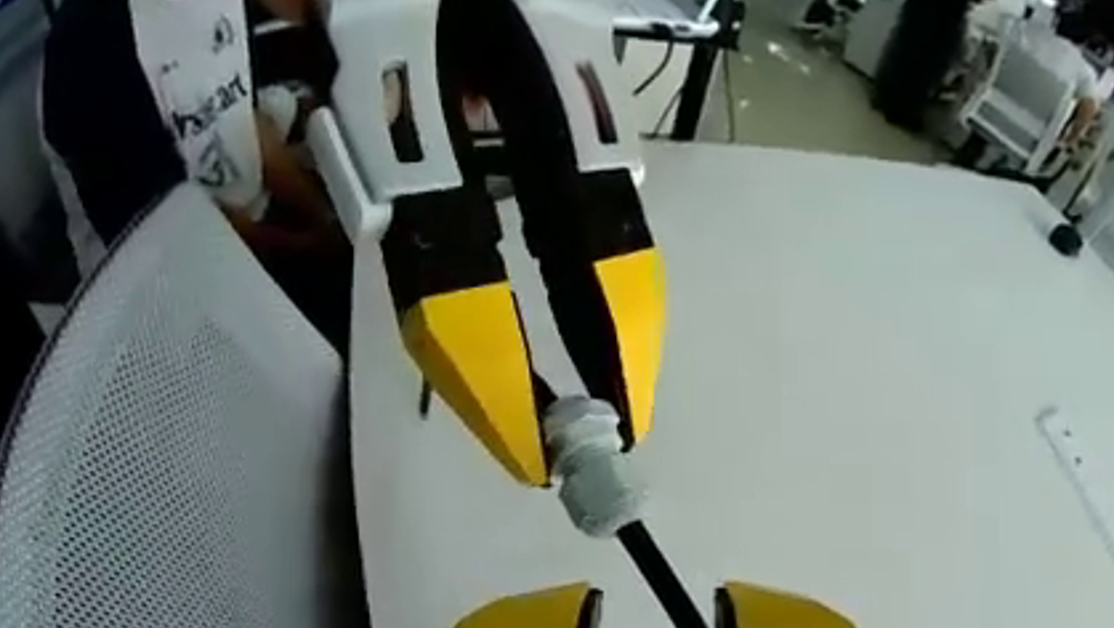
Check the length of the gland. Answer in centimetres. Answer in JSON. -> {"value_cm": 3.3}
